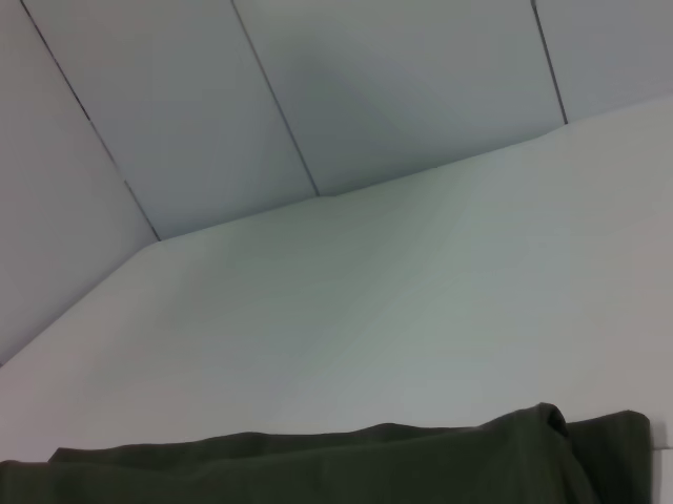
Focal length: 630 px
The distance between the camera and the point at (573, 219) comes out to 62.5 centimetres.
The depth at the point at (151, 281) is 100.3 centimetres.
Along the camera's viewing axis, the point at (343, 58) is 93.3 centimetres out.
The range from the camera to the point at (63, 62) is 109.6 centimetres.
Measured from the camera, the point at (616, 254) is 53.7 centimetres away.
The distance from the camera to the point at (434, 320) is 55.8 centimetres.
The range from the camera to the point at (567, 234) is 60.3 centimetres.
The point at (567, 234) and the point at (151, 281) are 65.1 centimetres apart.
